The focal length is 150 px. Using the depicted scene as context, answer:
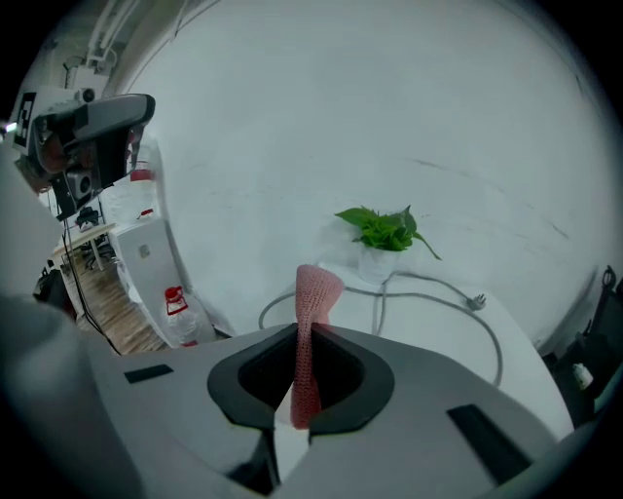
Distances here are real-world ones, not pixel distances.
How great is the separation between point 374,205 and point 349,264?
0.19 meters

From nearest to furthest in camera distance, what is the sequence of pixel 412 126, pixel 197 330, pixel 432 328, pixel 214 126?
pixel 432 328 → pixel 412 126 → pixel 214 126 → pixel 197 330

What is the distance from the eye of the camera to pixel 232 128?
0.38m

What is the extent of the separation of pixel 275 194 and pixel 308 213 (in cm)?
11.8

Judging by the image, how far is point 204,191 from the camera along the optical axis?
1.628 feet

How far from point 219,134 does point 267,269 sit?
21.07 inches

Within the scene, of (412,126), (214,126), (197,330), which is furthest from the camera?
(197,330)

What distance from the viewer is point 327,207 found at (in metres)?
0.40

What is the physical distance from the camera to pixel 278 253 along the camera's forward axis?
0.50 meters

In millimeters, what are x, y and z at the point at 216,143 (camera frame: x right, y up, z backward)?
(-348, 385, -411)

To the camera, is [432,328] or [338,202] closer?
[432,328]

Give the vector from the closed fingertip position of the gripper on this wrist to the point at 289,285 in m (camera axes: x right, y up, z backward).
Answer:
(-0.077, -0.080, -0.426)

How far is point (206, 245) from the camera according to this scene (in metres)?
0.59

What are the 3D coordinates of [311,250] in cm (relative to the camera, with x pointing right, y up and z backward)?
(0.0, -0.5, -46.2)

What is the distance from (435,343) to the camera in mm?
193

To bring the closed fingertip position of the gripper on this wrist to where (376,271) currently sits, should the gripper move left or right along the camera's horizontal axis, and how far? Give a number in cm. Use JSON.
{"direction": "right", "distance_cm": 16.3}

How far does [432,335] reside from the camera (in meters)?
0.21

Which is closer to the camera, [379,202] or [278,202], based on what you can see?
[379,202]

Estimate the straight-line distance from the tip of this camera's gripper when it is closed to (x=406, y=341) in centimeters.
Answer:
22.5

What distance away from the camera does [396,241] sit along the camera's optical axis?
0.29m

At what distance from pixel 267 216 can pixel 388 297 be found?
0.42 metres

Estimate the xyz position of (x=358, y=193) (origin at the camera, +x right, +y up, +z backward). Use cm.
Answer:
(12.4, 14.9, -36.9)

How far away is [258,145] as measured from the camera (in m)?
0.39

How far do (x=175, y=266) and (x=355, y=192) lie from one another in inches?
43.03

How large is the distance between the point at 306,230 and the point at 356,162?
23.9 cm

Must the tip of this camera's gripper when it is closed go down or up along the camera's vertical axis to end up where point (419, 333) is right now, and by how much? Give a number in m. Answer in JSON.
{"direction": "down", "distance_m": 0.106}
